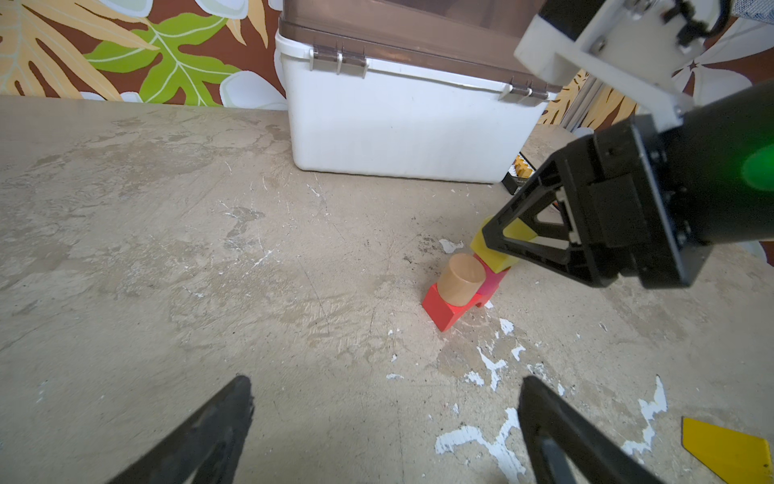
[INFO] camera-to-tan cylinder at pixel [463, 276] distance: 20.2 cm
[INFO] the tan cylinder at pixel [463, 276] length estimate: 3.9 cm
